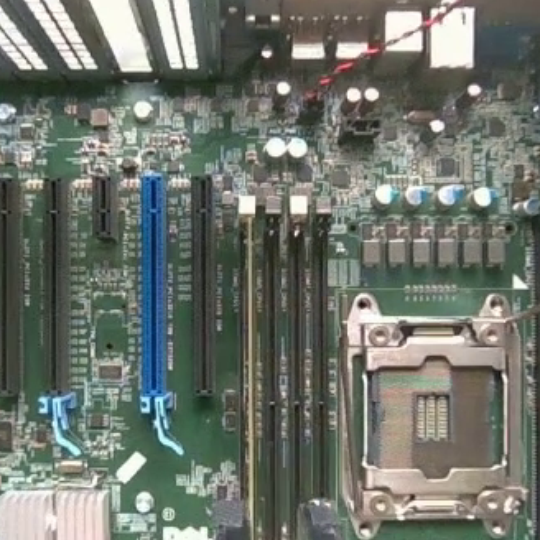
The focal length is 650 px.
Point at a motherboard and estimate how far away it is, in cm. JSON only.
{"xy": [160, 292], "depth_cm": 26.7}
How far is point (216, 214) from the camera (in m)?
0.28
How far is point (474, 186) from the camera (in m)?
0.28
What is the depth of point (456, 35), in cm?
24.8
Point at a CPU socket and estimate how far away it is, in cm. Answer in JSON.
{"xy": [430, 410], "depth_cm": 27.3}
